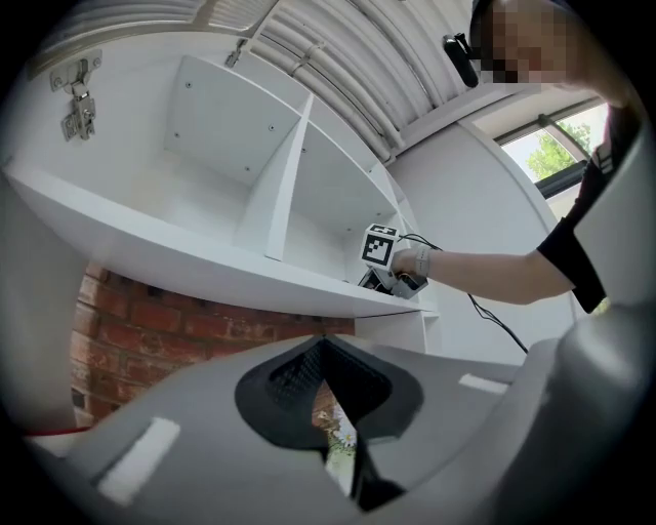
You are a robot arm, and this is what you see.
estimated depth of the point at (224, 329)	30.7 centimeters.
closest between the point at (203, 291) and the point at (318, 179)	The point at (203, 291).
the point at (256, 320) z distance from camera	36.7 centimeters.
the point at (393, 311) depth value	34.3 centimeters.
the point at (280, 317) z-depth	41.4 centimeters.
